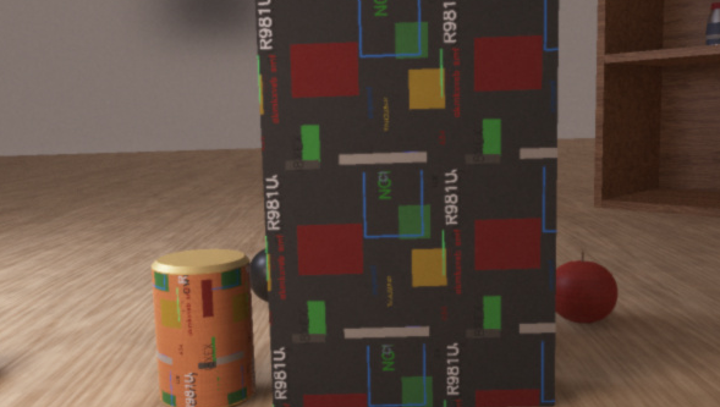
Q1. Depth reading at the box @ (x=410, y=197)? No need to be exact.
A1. 49 cm

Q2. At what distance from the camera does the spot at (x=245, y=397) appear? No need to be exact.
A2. 52 cm

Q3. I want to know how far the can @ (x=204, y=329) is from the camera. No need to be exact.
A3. 49 cm

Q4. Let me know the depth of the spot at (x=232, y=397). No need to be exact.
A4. 51 cm

